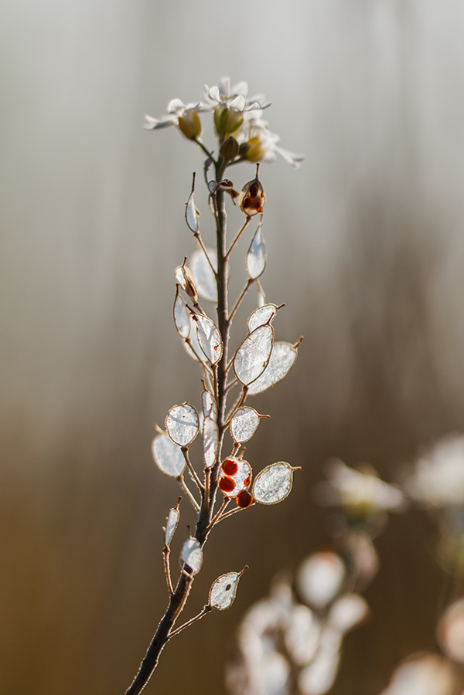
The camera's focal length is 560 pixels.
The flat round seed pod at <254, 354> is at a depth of 2.3 in.
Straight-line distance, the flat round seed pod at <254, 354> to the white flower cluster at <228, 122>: 1.1 in.
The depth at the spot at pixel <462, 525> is 3.9 in.
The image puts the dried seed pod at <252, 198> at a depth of 2.5 in.
